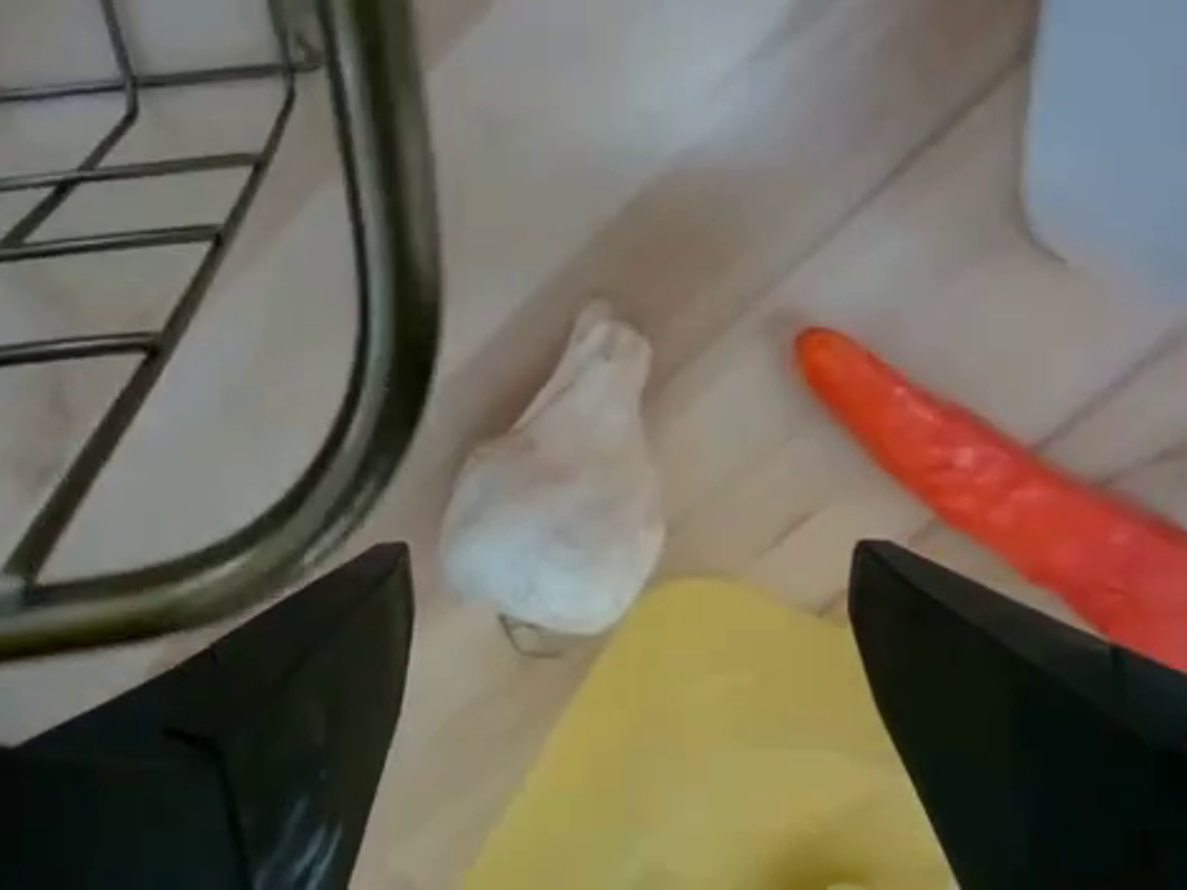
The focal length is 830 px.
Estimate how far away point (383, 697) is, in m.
0.096
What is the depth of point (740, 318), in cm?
17.9
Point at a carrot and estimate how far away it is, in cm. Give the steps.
Position in the image: (1185, 602)
Edges: (1017, 568), (1068, 476)
Size in the image = √((1068 - 1017)² + (568 - 476)²) = 105 px
Real size ≈ 2.3 cm
Distance = focal length × real size / size in the image = 830 × 2.3 / 105 = 18.2 cm
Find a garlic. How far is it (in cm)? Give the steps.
Position in the image: (554, 514)
Edges: (511, 432), (660, 548)
Size in the image = √((660 - 511)² + (548 - 432)²) = 189 px
Real size ≈ 4.0 cm
Distance = focal length × real size / size in the image = 830 × 4.0 / 189 = 17.6 cm
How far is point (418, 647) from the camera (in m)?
0.205
